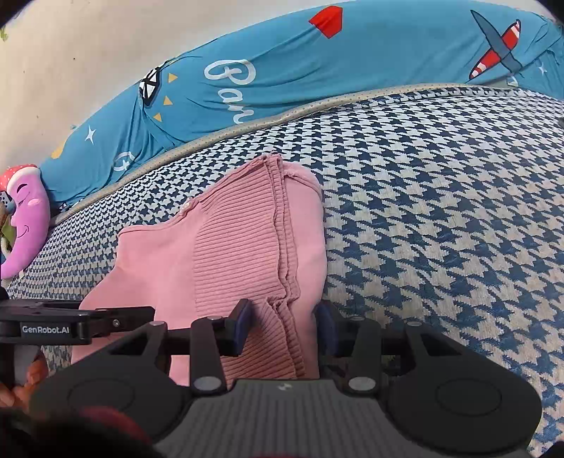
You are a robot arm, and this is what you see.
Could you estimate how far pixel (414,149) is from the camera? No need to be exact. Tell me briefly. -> Depth: 22 cm.
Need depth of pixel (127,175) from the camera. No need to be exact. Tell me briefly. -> 45 cm.
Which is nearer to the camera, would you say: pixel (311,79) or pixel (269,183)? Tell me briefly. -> Pixel (269,183).
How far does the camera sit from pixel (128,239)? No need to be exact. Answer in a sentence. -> That's 25 cm.
